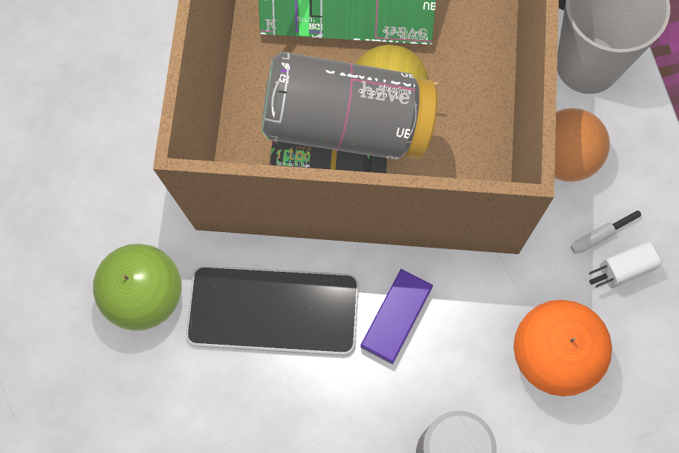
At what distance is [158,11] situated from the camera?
91.1cm

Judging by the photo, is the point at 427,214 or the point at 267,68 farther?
the point at 267,68

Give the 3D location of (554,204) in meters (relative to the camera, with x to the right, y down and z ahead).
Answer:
(0.200, -0.021, 0.840)

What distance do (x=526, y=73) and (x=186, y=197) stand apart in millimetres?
315

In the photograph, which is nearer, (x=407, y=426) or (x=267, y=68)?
(x=407, y=426)

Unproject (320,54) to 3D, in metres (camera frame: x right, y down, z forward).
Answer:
(-0.018, -0.169, 0.888)

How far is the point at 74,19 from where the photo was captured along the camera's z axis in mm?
912

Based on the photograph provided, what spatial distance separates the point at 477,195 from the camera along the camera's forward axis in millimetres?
676

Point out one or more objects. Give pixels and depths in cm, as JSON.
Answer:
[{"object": "block", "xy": [396, 316], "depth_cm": 79.9}, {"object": "phone", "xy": [273, 310], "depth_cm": 81.4}]

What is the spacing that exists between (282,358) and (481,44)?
360mm

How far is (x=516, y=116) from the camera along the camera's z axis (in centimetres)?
84.1

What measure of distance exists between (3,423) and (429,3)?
1.772ft

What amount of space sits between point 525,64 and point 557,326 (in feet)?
0.772

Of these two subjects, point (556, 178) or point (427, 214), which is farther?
point (556, 178)

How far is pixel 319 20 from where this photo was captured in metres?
0.857

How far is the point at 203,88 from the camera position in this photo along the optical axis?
79.1cm

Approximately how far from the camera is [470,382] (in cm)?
79.8

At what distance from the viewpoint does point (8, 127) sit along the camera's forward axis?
88.2cm
